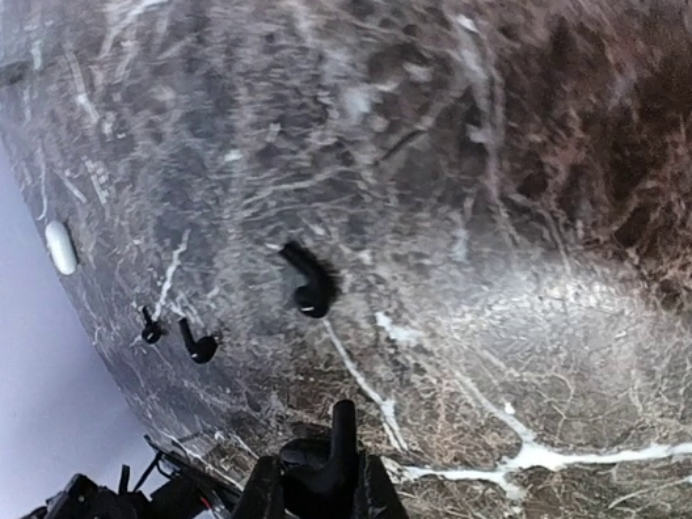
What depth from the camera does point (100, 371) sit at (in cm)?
67.2

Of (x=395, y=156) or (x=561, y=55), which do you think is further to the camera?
(x=395, y=156)

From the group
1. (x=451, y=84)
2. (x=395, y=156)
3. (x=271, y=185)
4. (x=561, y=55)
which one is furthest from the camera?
(x=271, y=185)

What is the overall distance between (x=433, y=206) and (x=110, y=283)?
36.3 cm

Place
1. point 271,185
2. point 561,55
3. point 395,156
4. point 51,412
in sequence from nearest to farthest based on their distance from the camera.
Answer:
point 561,55, point 395,156, point 271,185, point 51,412

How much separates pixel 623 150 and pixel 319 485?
0.311ft

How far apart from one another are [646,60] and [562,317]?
0.069 meters

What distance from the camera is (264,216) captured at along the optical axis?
17.9cm

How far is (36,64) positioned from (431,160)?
15.30 inches

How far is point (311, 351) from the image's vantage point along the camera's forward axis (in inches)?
7.89

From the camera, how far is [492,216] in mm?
115

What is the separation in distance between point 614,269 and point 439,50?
0.069 m

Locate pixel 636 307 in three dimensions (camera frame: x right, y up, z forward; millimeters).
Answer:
(73, -12, 97)

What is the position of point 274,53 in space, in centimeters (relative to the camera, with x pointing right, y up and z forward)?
(-2.3, 6.9, 13.7)

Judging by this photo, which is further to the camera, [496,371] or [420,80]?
[496,371]

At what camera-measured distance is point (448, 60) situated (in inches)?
4.04

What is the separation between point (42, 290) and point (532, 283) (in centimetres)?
76.6

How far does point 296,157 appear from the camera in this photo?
0.153m

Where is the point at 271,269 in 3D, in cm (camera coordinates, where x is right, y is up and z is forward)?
(-3.2, -0.4, 19.2)

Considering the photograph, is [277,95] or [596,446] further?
[277,95]

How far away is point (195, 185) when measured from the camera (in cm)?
20.4

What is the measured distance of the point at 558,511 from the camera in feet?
0.463

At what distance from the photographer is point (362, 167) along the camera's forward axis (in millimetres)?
136
